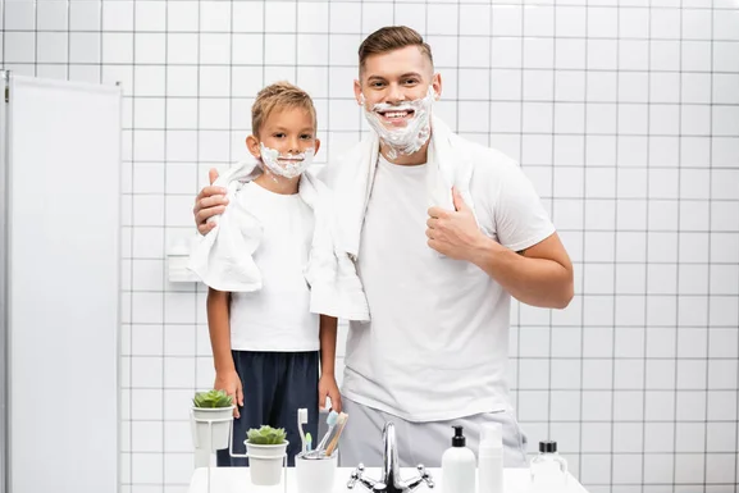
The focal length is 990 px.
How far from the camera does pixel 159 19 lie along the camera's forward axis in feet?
11.6

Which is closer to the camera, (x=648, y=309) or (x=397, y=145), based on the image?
(x=397, y=145)

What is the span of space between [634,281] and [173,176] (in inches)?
67.7

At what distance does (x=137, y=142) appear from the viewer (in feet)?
11.7

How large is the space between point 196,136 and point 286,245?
152 centimetres

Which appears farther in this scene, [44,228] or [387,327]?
[44,228]

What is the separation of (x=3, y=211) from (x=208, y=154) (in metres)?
0.84

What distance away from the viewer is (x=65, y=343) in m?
3.14

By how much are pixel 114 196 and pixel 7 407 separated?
74 centimetres

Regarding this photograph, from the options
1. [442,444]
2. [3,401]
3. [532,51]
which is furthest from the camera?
[532,51]

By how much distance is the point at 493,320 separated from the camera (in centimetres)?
207

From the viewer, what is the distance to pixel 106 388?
325cm

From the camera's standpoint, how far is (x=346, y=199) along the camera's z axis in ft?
6.84

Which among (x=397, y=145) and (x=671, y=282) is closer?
(x=397, y=145)

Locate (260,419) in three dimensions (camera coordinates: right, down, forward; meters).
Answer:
(-0.23, 0.37, 2.14)

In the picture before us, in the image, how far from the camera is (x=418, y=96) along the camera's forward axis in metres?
2.02

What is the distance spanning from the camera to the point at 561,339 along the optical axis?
3.64 m

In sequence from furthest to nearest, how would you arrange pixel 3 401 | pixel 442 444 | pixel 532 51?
pixel 532 51 > pixel 3 401 > pixel 442 444

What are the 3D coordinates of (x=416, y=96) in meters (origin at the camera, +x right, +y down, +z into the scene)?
(0.10, -0.30, 2.02)

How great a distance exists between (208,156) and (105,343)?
0.77 metres

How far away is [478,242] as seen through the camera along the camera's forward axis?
1.92 meters

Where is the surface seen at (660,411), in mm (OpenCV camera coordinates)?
(1075, 611, 3672)

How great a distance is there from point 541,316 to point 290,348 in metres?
1.68
